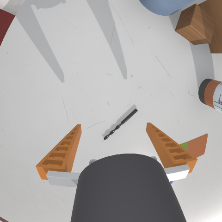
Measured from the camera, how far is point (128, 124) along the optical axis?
189 millimetres

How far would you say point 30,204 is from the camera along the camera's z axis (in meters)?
0.264

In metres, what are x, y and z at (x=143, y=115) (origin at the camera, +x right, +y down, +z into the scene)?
(0.047, 0.006, 0.186)

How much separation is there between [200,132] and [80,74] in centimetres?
22.7

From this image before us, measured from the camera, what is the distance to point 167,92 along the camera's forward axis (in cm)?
17.6

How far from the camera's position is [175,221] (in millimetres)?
31

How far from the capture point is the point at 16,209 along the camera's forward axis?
0.287 m

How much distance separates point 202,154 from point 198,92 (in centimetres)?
14.1

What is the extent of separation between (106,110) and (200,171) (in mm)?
280

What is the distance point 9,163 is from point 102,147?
0.212m

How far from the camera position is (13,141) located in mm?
189

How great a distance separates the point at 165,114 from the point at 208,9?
17.7 cm

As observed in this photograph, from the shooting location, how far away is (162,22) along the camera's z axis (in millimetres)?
142

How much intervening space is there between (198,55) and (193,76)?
3.5 centimetres

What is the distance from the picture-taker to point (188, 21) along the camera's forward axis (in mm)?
113

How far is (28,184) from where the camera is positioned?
230 millimetres

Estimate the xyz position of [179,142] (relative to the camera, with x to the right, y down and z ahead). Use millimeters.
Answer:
(123, 56, 208)

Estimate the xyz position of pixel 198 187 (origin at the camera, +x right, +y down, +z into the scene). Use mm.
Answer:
(253, 217, 274)
